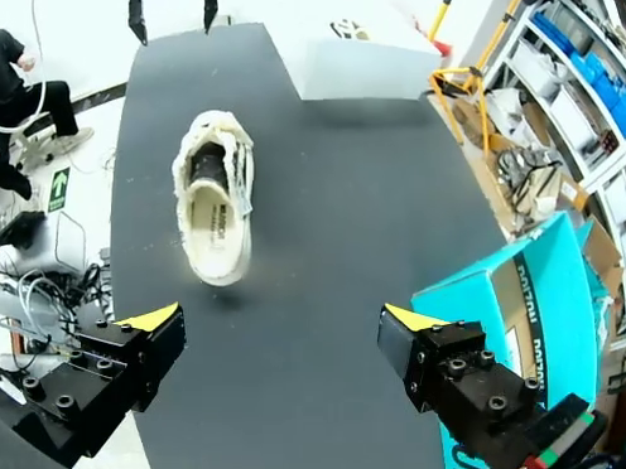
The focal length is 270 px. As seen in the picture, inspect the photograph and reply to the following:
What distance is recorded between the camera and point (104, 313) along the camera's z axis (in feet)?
2.510

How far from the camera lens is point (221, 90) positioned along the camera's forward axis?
0.444 m

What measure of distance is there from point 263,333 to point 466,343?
0.276 m

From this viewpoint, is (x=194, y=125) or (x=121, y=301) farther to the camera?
(x=194, y=125)

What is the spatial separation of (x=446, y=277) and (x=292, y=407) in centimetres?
29.3

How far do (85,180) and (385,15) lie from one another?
1580 mm

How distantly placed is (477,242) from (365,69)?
1.238ft

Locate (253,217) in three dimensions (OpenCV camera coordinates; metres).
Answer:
(-0.083, -0.023, 0.361)

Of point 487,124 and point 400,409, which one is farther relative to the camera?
point 487,124

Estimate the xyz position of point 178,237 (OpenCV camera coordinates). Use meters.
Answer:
(-0.182, 0.006, 0.330)

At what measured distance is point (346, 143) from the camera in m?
0.443

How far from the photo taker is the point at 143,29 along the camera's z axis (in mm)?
214

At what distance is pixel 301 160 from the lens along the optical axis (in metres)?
0.411

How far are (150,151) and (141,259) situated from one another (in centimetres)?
18.7

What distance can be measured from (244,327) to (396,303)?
20.8 centimetres

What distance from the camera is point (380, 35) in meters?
0.524

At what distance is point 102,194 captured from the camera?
1.047 metres

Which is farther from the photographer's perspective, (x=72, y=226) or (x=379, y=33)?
(x=72, y=226)

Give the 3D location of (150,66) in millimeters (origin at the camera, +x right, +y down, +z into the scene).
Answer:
(-375, -398, 450)

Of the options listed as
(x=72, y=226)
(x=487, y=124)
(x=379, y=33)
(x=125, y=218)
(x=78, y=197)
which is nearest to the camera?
(x=125, y=218)

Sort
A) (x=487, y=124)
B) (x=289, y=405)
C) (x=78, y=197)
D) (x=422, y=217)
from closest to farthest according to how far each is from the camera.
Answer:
(x=289, y=405) → (x=422, y=217) → (x=78, y=197) → (x=487, y=124)

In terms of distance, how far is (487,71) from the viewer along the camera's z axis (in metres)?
1.634

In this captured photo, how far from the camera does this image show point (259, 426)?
0.860 ft
